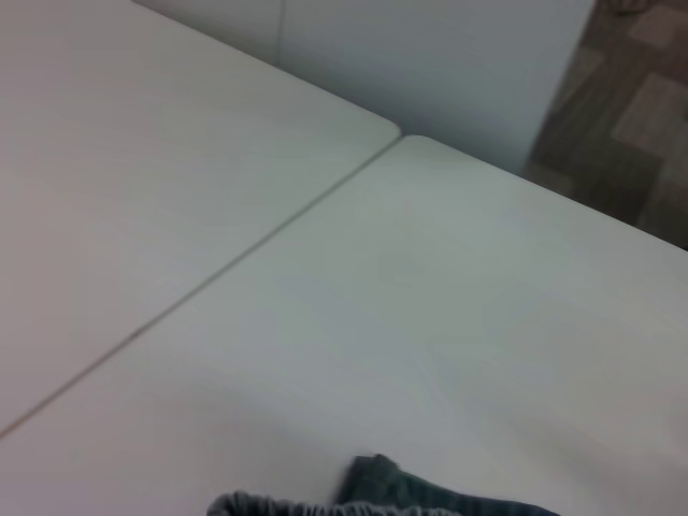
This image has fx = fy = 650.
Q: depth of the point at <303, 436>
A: Approx. 46.2 cm
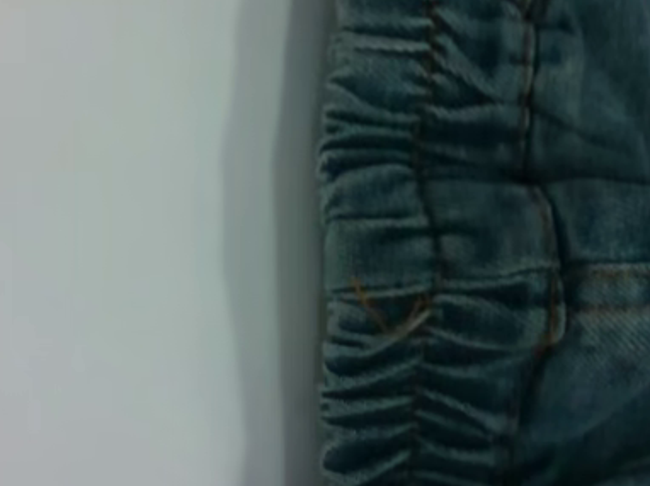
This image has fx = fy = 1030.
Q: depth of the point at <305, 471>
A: Approx. 18.9 cm
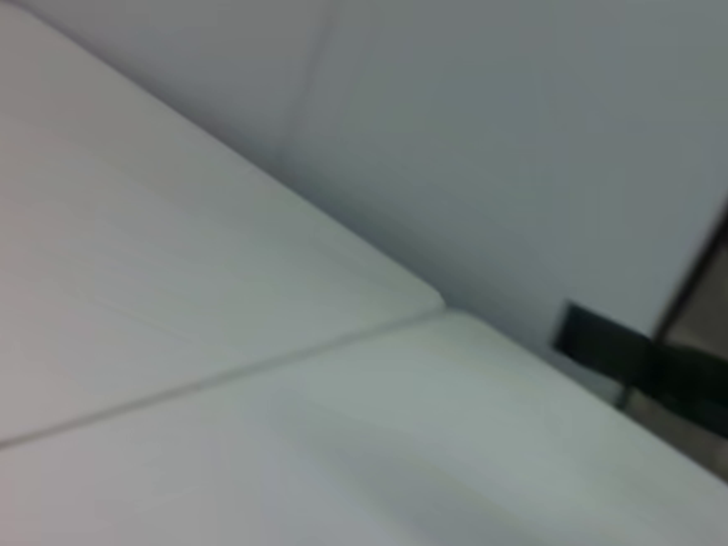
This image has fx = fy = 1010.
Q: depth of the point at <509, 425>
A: Approx. 69.1 cm
